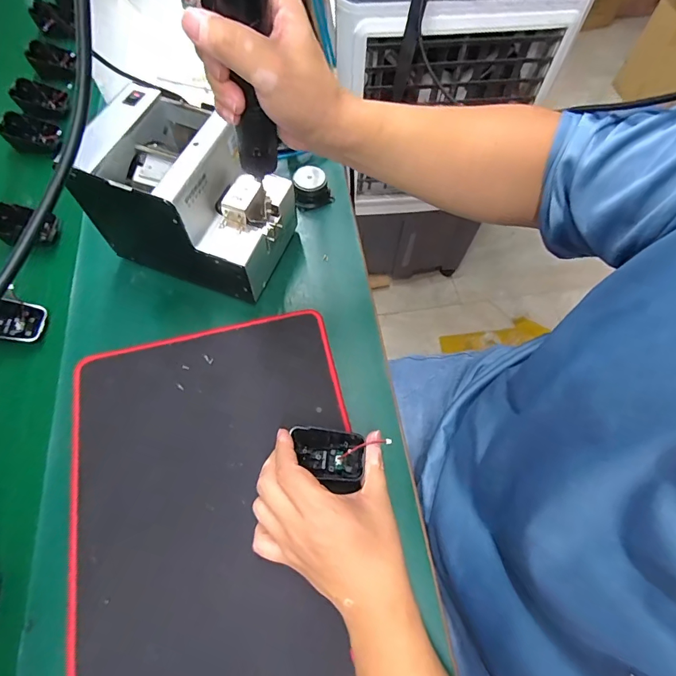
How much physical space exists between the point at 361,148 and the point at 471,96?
571 mm

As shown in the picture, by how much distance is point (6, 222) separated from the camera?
1.604 ft

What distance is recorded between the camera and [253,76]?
275 millimetres

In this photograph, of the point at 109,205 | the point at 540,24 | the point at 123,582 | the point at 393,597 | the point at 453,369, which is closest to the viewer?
the point at 393,597

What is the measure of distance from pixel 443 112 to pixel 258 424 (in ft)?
1.096

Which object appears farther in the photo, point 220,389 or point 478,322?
point 478,322

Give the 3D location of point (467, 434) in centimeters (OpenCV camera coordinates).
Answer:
(15.0, 11.1, 47.6)

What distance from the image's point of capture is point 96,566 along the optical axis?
36.2 cm

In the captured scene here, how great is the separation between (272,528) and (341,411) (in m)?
0.131

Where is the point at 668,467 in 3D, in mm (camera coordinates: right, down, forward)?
(176, 69, 220)

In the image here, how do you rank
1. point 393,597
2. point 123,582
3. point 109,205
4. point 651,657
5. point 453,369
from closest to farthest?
point 651,657 < point 393,597 < point 123,582 < point 109,205 < point 453,369

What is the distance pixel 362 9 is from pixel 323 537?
72.3 cm

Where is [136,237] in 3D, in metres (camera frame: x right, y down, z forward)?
(-0.222, -0.111, 0.457)

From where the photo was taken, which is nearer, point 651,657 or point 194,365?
point 651,657

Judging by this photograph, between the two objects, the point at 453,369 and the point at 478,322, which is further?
the point at 478,322

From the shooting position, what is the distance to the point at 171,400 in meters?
0.426

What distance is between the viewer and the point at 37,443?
0.424 meters

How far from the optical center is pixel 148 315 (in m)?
0.469

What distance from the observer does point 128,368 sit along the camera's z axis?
440mm

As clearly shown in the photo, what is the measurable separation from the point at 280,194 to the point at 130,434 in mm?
292

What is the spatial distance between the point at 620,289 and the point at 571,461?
124mm

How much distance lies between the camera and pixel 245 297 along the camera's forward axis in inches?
18.51

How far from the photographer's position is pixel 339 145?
33.5 cm
